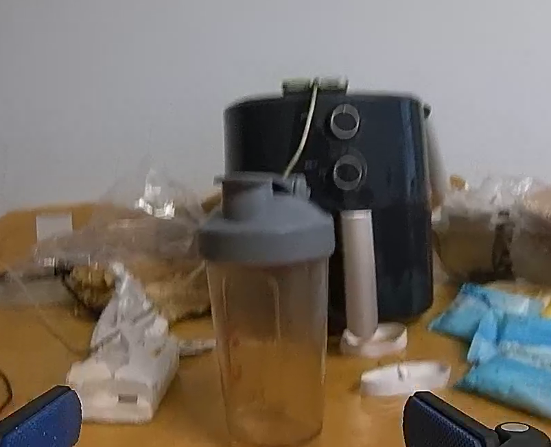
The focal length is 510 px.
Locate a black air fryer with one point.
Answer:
(333,198)

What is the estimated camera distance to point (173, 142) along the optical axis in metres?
1.013

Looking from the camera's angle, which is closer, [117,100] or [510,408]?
[510,408]

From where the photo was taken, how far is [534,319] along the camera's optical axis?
521 millimetres

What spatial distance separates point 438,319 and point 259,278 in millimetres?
389

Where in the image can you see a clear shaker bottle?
(271, 335)

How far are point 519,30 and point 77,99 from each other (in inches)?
39.71

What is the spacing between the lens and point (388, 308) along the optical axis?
62.4cm

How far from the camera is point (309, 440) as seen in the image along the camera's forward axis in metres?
0.366

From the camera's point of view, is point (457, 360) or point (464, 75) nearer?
point (457, 360)

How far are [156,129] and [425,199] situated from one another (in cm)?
58.2

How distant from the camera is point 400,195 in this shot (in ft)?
2.043

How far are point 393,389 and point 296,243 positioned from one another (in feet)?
0.715

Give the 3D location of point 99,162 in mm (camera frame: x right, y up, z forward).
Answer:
(-357, 129, 998)

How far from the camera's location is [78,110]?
3.213 ft

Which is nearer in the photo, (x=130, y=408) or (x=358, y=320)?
(x=130, y=408)

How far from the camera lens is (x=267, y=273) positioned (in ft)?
1.087

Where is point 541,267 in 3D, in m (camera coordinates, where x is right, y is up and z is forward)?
(0.355, -0.050, 0.614)

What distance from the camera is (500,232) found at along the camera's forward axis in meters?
0.729
